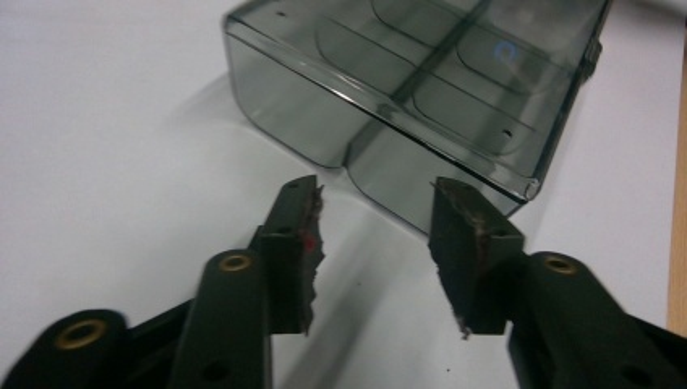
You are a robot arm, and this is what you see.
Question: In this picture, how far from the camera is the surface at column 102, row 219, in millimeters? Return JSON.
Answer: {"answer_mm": 129}

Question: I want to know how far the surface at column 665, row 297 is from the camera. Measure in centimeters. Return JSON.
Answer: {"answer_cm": 14.9}

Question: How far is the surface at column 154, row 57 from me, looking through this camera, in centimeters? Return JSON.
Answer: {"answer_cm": 17.9}

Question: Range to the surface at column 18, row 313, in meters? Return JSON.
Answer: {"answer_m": 0.110}

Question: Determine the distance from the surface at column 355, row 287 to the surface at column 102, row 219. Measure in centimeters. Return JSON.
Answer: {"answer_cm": 9.7}

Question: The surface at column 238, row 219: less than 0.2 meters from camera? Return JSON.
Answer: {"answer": true}

